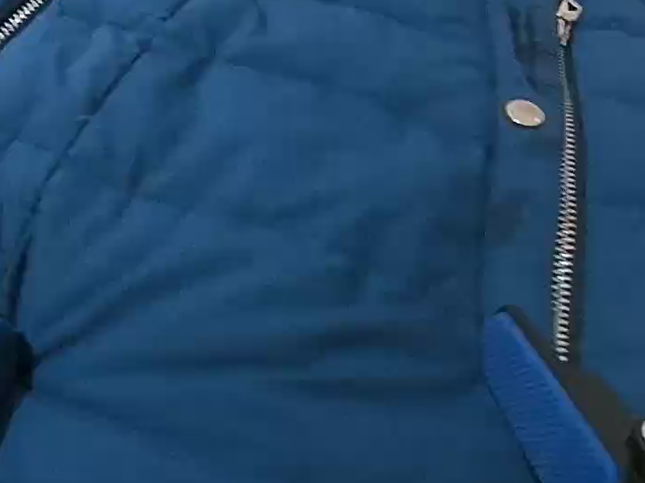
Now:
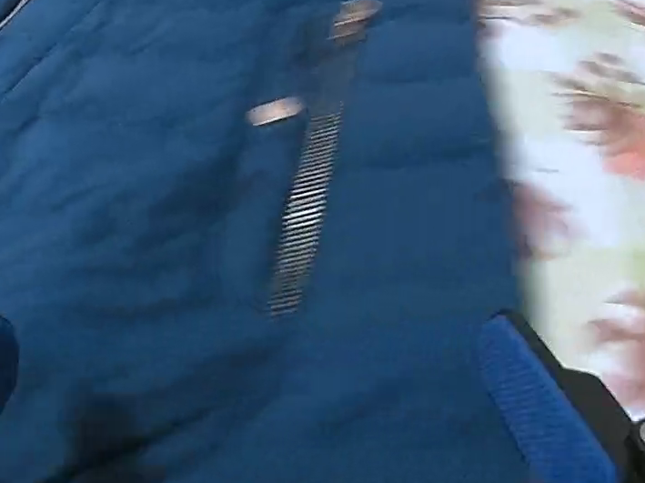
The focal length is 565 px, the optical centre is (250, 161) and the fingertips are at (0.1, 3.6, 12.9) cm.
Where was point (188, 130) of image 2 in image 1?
[430, 119]
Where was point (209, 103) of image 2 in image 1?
[443, 87]
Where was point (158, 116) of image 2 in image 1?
[384, 91]
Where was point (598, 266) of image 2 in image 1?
out of view
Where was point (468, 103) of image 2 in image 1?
out of view
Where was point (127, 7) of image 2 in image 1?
out of view
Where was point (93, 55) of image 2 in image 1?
out of view
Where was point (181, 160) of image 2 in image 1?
[434, 158]
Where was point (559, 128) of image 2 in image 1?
out of view
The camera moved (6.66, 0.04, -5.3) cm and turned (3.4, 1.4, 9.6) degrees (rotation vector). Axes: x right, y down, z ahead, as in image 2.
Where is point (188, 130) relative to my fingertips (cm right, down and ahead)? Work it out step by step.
Same point in image 1: (430, 119)
Lens distortion: small
Without the rotation = (430, 119) rotated by (-3.4, -1.4, -9.6) degrees = (408, 125)
Shift in x = 408 - 188 = 220 px
Pixels from centre = 408 - 250 = 158 px
Depth = (focal length × move right - pixels from centre × move ahead) / shift = (565 × 6.66 - 158 × (-5.3)) / 220 = (3762.9 - (-837.4)) / 220 = 4600.3 / 220 = 20.9 cm
Right of the camera = (x - centre x) × depth / focal length = (188 - 250) × 20.9 / 565 = -2.3 cm
Down from the camera = (y - centre y) × depth / focal length = (130 - 161) × 20.9 / 565 = -1.1 cm
Offset = (right, down, depth) - fingertips = (-2.3, -1.1, 20.9) - (0.1, 3.6, 12.9) = (-2.4, -4.7, 8.0) cm
Between the fingers? no
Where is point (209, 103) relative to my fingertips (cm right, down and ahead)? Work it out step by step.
Same point in image 1: (443, 87)
Lens distortion: small
Without the rotation = (443, 87) rotated by (-3.4, -1.4, -9.6) degrees = (414, 92)
Shift in x = 414 - 209 = 205 px
Pixels from centre = 414 - 250 = 164 px
Depth = (focal length × move right - pixels from centre × move ahead) / shift = (565 × 6.66 - 164 × (-5.3)) / 205 = (3762.9 - (-869.2)) / 205 = 4632.1 / 205 = 22.6 cm
Right of the camera = (x - centre x) × depth / focal length = (209 - 250) × 22.6 / 565 = -1.6 cm
Down from the camera = (y - centre y) × depth / focal length = (103 - 161) × 22.6 / 565 = -2.3 cm
Offset = (right, down, depth) - fingertips = (-1.6, -2.3, 22.6) - (0.1, 3.6, 12.9) = (-1.7, -5.9, 9.7) cm
Between the fingers? no
